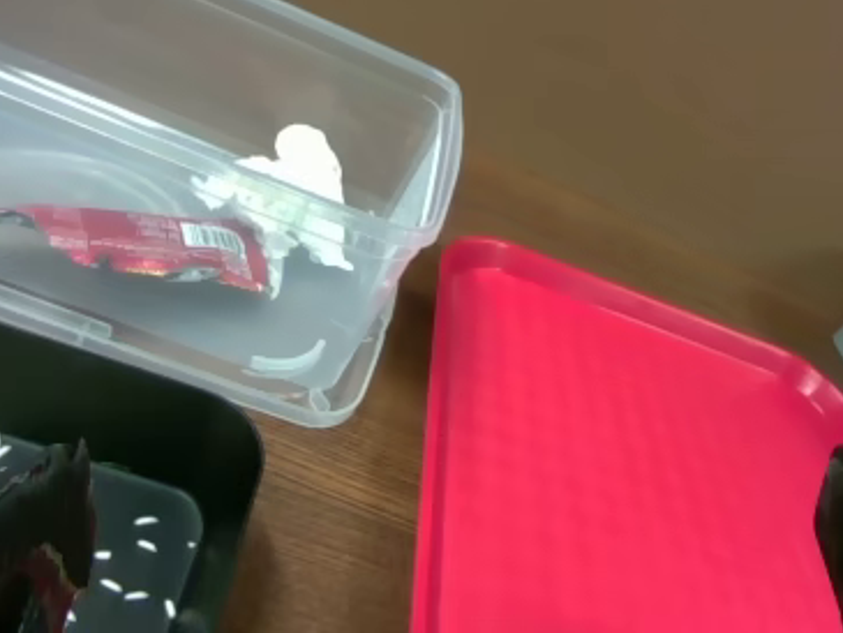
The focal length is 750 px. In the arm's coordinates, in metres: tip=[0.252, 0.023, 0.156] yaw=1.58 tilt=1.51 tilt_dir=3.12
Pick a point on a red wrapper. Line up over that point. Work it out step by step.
Red wrapper: pixel (128, 248)
Going straight down, the gripper lands: below the picture
Gap right in the picture ≈ -0.089 m
Gap up in the picture ≈ 0.200 m
Picture right, in the arm's axes = (cos(yaw), sin(yaw)) = (cos(1.58), sin(1.58)) = (-0.009, 1.000)
Picture up, in the arm's axes = (-sin(yaw), cos(yaw)) = (-1.000, -0.009)
Move = gap right × picture right + gap up × picture up = -0.089 × (-0.009, 1.000) + 0.200 × (-1.000, -0.009) = (-0.199, -0.091) m
Goal = tip + move = (0.252, 0.023) + (-0.199, -0.091) = (0.053, -0.068) m
Length of the move = √((-0.199)² + (-0.091)²) = 0.219 m
Lined up before moving (within 0.02 m)? 0.219 ≥ 0.02, so no
